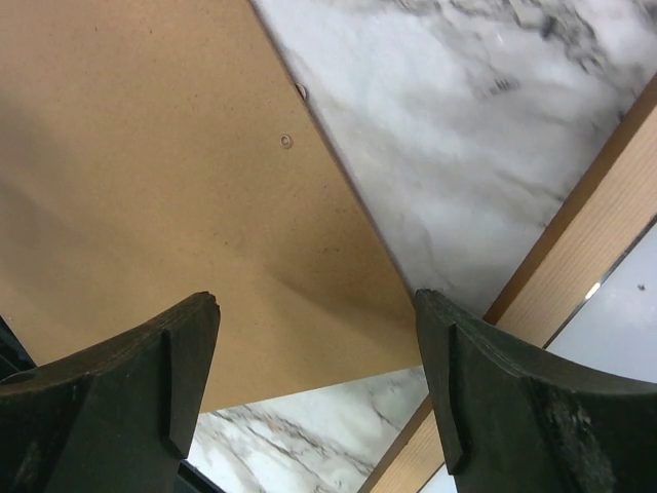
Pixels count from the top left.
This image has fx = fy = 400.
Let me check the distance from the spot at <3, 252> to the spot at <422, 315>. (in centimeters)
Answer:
27.0 cm
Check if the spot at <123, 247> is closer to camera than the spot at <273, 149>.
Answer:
no
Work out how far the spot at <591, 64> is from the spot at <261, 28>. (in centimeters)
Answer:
10.3 cm
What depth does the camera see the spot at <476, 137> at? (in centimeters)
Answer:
12.5 cm
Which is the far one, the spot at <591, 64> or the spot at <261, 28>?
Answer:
the spot at <261, 28>
